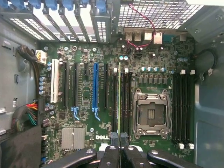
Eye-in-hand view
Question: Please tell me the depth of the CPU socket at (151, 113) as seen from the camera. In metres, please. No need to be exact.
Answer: Maybe 0.29 m.

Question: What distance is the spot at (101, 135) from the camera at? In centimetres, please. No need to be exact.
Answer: About 28 cm from the camera.

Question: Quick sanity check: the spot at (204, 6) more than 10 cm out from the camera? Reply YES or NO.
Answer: YES.

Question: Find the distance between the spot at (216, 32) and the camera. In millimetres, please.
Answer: I'd say 205 mm.

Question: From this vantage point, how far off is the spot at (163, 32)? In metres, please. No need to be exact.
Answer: Roughly 0.27 m.

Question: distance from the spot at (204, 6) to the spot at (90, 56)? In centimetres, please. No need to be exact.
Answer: Roughly 20 cm.

